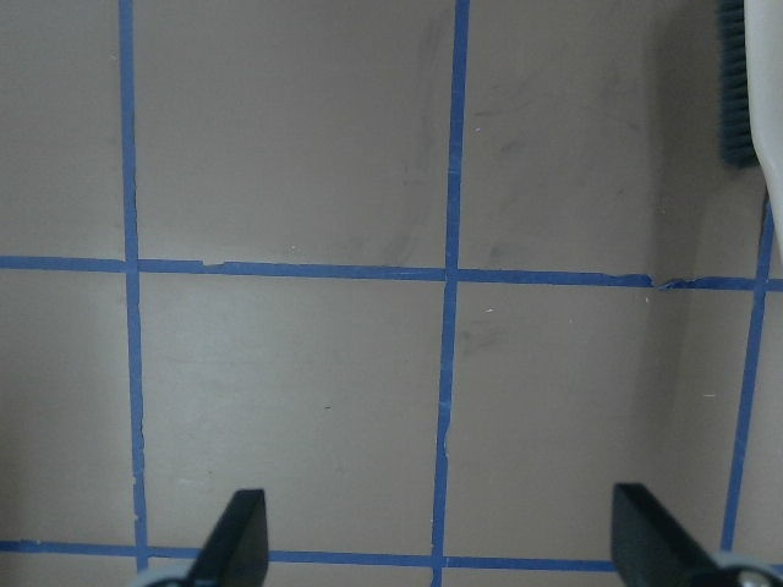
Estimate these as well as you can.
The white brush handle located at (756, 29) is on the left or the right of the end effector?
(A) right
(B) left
(A)
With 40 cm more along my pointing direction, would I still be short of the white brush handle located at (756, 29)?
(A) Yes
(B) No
(B)
